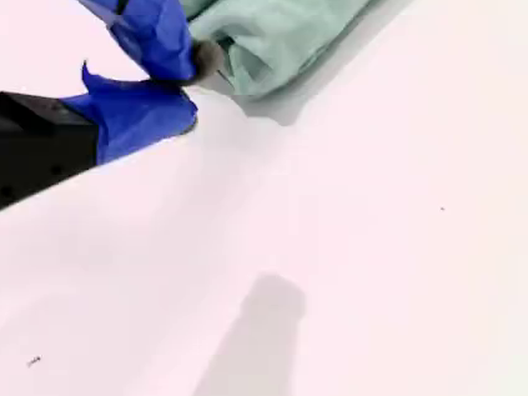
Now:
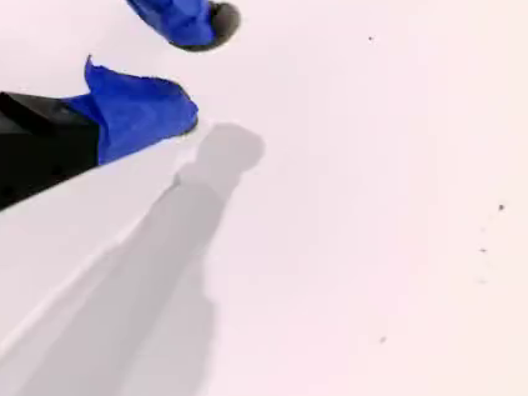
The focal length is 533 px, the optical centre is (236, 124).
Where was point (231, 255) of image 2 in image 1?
out of view
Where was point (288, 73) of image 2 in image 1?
[363, 249]
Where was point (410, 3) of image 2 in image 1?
[475, 175]
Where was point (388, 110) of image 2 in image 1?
[477, 301]
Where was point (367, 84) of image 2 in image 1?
[448, 267]
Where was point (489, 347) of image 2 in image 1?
out of view
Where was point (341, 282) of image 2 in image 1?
out of view
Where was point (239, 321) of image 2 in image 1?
out of view
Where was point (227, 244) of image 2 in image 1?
out of view
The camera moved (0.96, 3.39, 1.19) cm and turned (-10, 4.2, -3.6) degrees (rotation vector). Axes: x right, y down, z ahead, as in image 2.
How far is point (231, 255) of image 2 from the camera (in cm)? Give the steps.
In image 1: out of view, so can't triangulate
Depth ≈ 13.8 cm
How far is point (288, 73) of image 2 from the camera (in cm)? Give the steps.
In image 1: (363, 249)
Lens distortion: too large to triangulate
Depth ≈ 17.3 cm
